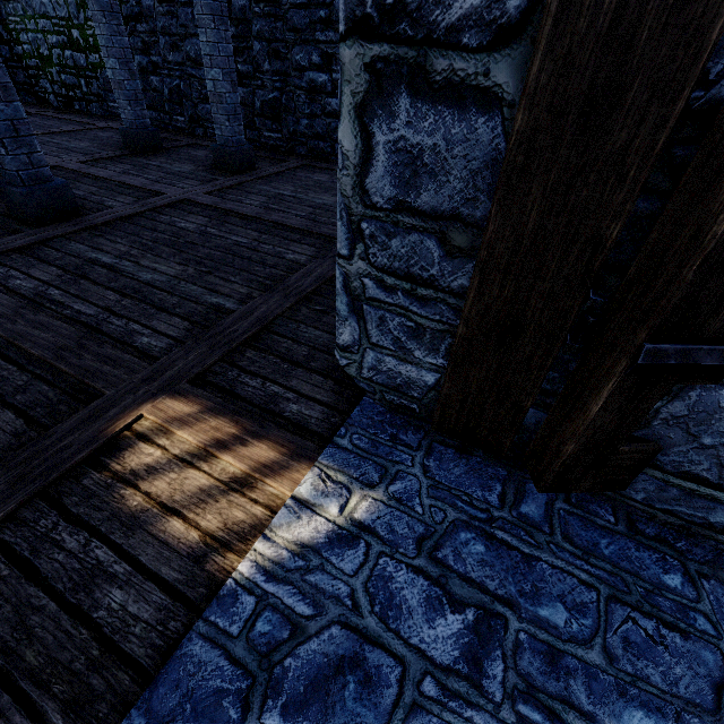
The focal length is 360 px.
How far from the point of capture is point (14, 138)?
385 centimetres

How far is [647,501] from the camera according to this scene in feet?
5.59

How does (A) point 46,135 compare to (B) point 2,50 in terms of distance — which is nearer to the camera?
(A) point 46,135

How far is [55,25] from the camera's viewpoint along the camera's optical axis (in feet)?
32.2

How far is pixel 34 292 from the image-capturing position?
10.2ft

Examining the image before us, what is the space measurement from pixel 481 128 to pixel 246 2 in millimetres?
8806

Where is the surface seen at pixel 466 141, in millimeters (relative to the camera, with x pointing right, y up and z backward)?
(359, 755, -1242)

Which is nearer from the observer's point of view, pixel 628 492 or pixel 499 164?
pixel 499 164

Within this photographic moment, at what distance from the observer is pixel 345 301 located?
191 cm

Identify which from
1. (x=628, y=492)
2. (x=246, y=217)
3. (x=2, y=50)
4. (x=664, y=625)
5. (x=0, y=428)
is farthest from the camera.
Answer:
(x=2, y=50)

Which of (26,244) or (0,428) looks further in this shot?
(26,244)

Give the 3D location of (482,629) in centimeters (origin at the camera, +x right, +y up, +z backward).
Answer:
(46, -103, -139)

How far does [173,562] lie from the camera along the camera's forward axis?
5.06ft

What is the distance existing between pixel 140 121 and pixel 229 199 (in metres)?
3.81

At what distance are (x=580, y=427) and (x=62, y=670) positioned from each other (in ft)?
6.79

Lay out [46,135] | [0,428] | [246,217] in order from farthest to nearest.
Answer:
[46,135] > [246,217] > [0,428]

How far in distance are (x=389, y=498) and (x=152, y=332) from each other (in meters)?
2.20

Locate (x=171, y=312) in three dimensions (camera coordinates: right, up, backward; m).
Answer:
(-1.58, 0.41, -3.01)

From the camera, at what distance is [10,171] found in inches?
156

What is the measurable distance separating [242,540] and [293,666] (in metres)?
0.54

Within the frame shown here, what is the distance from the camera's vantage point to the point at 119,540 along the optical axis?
1601 millimetres

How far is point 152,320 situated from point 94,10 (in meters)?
7.06

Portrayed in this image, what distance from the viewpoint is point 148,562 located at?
1.54 metres
